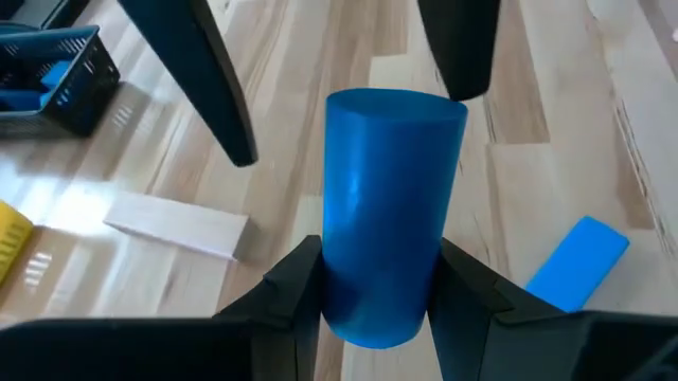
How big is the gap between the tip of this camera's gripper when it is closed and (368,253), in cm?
3.0

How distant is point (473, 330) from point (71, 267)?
12.24 inches

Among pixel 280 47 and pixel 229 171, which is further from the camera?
pixel 280 47

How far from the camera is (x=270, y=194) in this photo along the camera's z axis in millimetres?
262

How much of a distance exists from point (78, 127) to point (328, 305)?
35.3 centimetres

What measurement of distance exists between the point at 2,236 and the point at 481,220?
0.36 m

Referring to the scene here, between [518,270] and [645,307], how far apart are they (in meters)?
0.06

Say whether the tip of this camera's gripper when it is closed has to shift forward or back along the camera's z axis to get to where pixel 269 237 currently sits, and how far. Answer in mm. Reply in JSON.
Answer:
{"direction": "forward", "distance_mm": 135}

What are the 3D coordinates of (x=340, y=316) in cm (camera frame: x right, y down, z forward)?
(0.0, 3.3, 9.1)

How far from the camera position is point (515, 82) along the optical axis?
26.6cm

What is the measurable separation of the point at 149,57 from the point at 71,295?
0.27 meters

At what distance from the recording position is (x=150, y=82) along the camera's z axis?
1.189ft

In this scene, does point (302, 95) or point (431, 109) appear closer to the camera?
point (431, 109)

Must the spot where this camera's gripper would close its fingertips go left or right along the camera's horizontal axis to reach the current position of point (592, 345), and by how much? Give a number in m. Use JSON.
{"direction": "right", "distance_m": 0.020}

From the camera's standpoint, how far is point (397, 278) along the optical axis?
3.24 inches

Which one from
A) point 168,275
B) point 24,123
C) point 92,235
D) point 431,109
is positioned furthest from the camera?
point 24,123

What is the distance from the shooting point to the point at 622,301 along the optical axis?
0.596 feet

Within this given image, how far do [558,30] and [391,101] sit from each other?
0.29m

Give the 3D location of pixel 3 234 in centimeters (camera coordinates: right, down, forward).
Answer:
(-26.4, 3.2, 26.6)

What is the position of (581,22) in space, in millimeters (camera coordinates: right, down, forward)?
(199, -142, 282)

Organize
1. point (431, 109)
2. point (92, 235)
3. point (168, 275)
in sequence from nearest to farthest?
point (431, 109)
point (168, 275)
point (92, 235)

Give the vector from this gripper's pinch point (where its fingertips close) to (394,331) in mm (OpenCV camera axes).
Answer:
(4, 17, -20)

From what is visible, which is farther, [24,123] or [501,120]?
[24,123]

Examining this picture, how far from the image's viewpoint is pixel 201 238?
0.789ft

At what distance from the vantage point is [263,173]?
0.27 m

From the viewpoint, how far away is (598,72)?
10.03 inches

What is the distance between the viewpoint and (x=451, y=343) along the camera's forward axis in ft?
0.26
